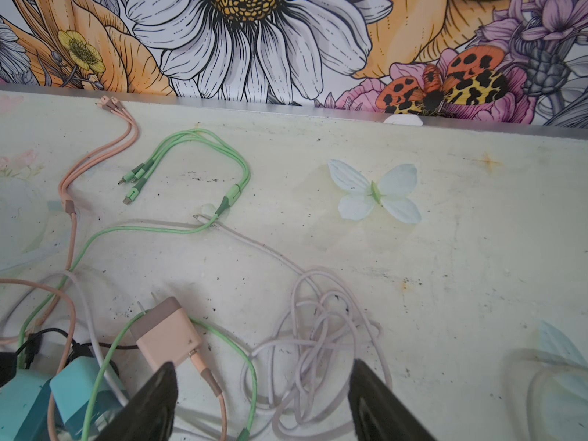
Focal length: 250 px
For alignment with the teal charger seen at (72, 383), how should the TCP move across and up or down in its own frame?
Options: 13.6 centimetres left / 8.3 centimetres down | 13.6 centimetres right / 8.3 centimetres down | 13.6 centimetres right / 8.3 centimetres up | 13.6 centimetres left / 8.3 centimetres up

13.6 centimetres left / 8.3 centimetres down

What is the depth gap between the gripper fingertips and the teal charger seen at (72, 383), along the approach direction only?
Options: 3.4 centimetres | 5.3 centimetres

5.3 centimetres

